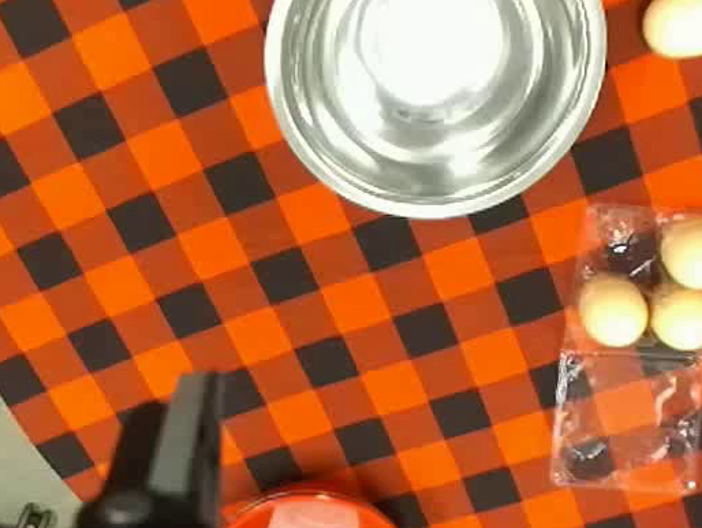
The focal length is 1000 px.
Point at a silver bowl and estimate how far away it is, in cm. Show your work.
Position in the image: (434, 67)
Endpoints: (262, 51), (605, 51)
Apparent size = 605 - 262 = 343 px
Physical size ≈ 20.3 cm
Distance from the camera = focal length · physical size / apparent size = 1000 · 20.3 / 343 = 59.2 cm
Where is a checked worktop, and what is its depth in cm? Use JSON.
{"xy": [139, 211], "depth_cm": 74.1}
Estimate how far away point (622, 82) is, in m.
0.668
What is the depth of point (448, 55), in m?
0.646
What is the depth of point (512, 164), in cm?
63.7
